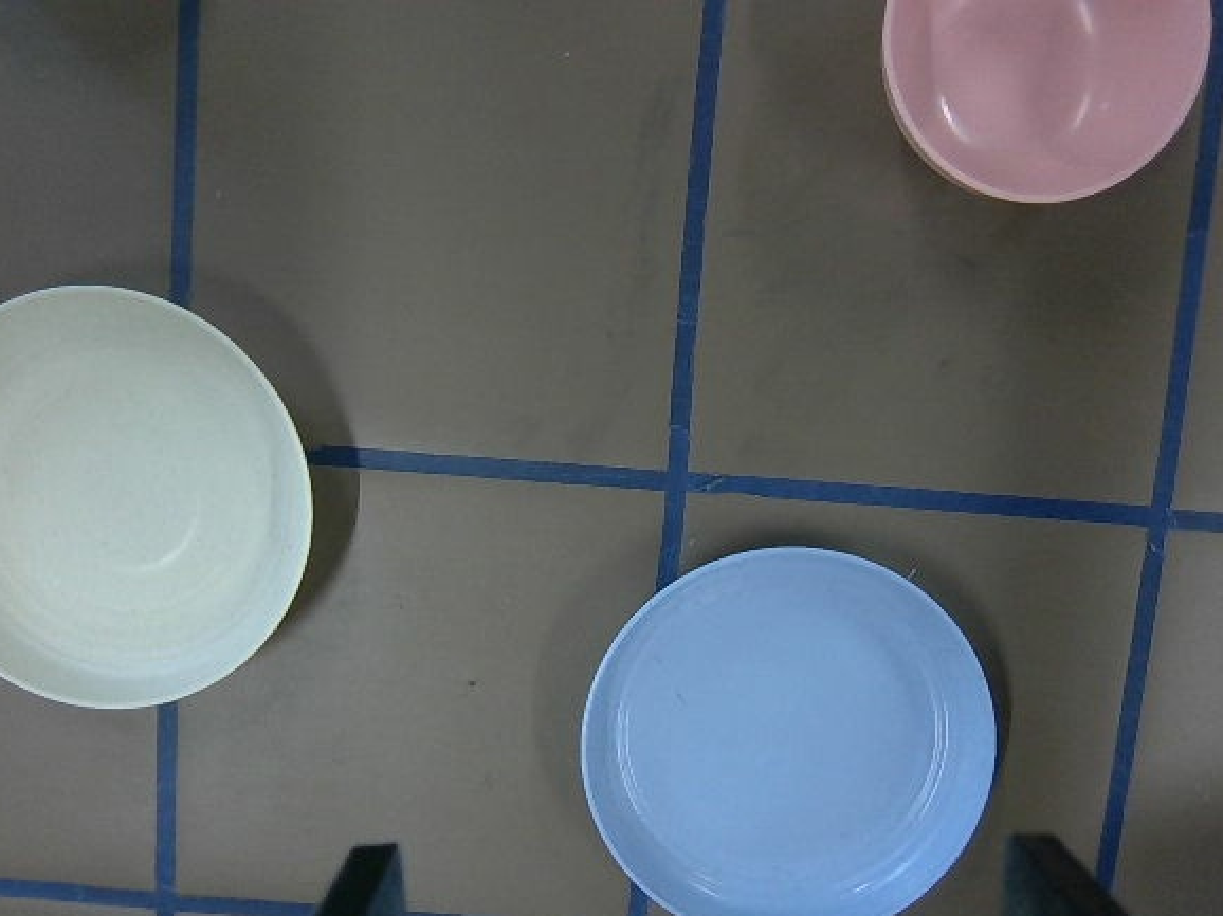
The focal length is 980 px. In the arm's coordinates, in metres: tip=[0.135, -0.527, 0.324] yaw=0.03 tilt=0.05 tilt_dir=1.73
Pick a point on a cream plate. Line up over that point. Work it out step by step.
Cream plate: pixel (119, 493)
Going straight down, the gripper lands at: (655, 585)
Offset right in the image ≈ -0.261 m
Offset up in the image ≈ 0.051 m
Image right, in the arm's axes = (cos(yaw), sin(yaw)) = (cos(0.03), sin(0.03)) = (1.000, 0.030)
Image up, in the arm's axes = (-sin(yaw), cos(yaw)) = (-0.030, 1.000)
Move = offset right × image right + offset up × image up = -0.261 × (1.000, 0.030) + 0.051 × (-0.030, 1.000) = (-0.263, 0.043) m
Target = tip + move = (0.135, -0.527) + (-0.263, 0.043) = (-0.128, -0.484) m
Length of the move = √((-0.263)² + 0.043²) = 0.266 m
Already lined up (within 0.02 m)? 0.266 ≥ 0.02, so no
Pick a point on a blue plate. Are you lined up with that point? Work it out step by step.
Blue plate: pixel (790, 745)
Going straight down, the gripper lands at: (655, 585)
Offset right in the image ≈ 0.066 m
Offset up in the image ≈ -0.083 m
Image right, in the arm's axes = (cos(yaw), sin(yaw)) = (cos(0.03), sin(0.03)) = (1.000, 0.030)
Image up, in the arm's axes = (-sin(yaw), cos(yaw)) = (-0.030, 1.000)
Move = offset right × image right + offset up × image up = 0.066 × (1.000, 0.030) + (-0.083) × (-0.030, 1.000) = (0.068, -0.081) m
Target = tip + move = (0.135, -0.527) + (0.068, -0.081) = (0.203, -0.608) m
Length of the move = √(0.068² + (-0.081)²) = 0.106 m
Lined up (within 0.02 m)? 0.106 ≥ 0.02, so no
